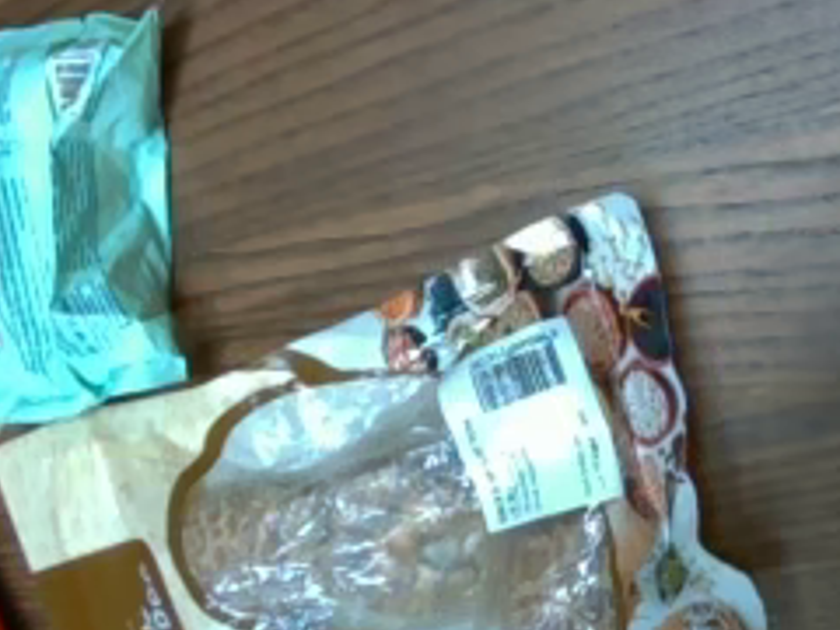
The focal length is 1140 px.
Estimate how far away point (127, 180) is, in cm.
34.7
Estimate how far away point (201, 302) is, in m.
0.360
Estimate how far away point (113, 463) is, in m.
0.356
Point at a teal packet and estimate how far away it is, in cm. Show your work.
Position in the image: (57, 82)
Edge pixels: (48, 26), (88, 406)
Size in the image = √((88 − 48)² + (406 − 26)²) = 382 px
Physical size ≈ 11.3 cm
Distance = focal length × physical size / size in the image = 1140 × 11.3 / 382 = 33.7 cm
